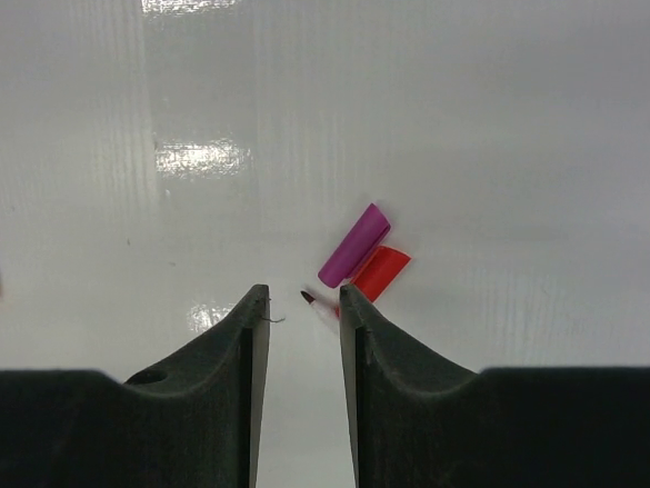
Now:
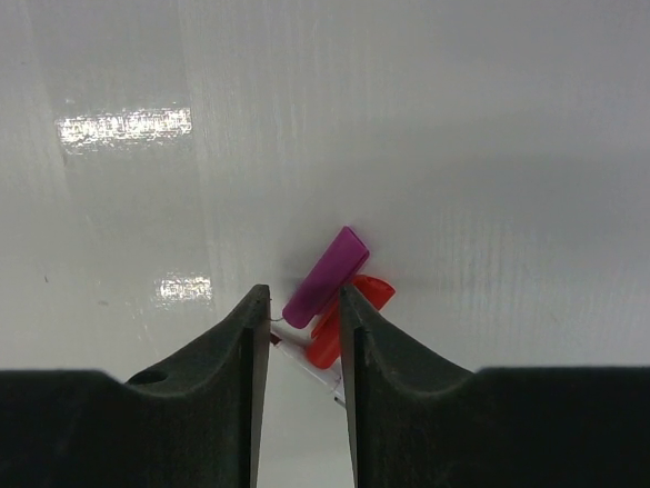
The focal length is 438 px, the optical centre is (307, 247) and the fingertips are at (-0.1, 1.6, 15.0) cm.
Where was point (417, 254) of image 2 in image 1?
[430, 228]
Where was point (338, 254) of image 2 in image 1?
[365, 226]
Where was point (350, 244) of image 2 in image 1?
[375, 218]
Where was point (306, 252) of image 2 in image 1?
[339, 225]
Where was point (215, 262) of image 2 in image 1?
[265, 235]
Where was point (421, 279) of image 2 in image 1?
[434, 249]
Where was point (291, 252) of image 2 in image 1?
[328, 225]
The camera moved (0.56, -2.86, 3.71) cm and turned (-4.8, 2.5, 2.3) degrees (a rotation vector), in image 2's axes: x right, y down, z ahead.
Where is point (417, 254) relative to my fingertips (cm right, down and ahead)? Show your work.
Same point in image 1: (430, 228)
Lens distortion: small
With the camera's turn undone = (430, 228) rotated by (4.8, -2.5, -2.3) degrees = (409, 187)
Disparity in y = 187 - 254 = -67 px
Pixels from centre = 187 - 247 = -60 px
Depth = (focal length · move down - pixels from centre · move ahead) / disparity = (438 · (-2.86) - (-60) · 3.71) / (-67) = (-1252.68 - (-222.6)) / (-67) = -1030.08 / (-67) = 15.4 cm
Right of the camera = (x - centre x) · depth / focal length = (417 - 307) · 15.4 / 438 = 3.9 cm
Down from the camera = (y - centre y) · depth / focal length = (254 - 247) · 15.4 / 438 = 0.2 cm
Offset = (right, down, depth) - fingertips = (3.9, 0.2, 15.4) - (-0.1, 1.6, 15.0) = (4.0, -1.4, 0.4) cm
If I closed now, would that point be between the fingertips? maybe
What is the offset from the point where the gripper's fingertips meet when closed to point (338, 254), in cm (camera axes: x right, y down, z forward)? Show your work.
Same point in image 1: (365, 226)
Lens distortion: small
With the camera's turn undone = (365, 226) rotated by (4.8, -2.5, -2.3) degrees = (344, 187)
Disparity in y = 187 - 254 = -67 px
Pixels from centre = 187 - 247 = -60 px
Depth = (focal length · move down - pixels from centre · move ahead) / disparity = (438 · (-2.86) - (-60) · 3.71) / (-67) = (-1252.68 - (-222.6)) / (-67) = -1030.08 / (-67) = 15.4 cm
Right of the camera = (x - centre x) · depth / focal length = (338 - 307) · 15.4 / 438 = 1.1 cm
Down from the camera = (y - centre y) · depth / focal length = (254 - 247) · 15.4 / 438 = 0.2 cm
Offset = (right, down, depth) - fingertips = (1.1, 0.2, 15.4) - (-0.1, 1.6, 15.0) = (1.2, -1.4, 0.4) cm
If I closed now, would that point be between the fingertips? maybe
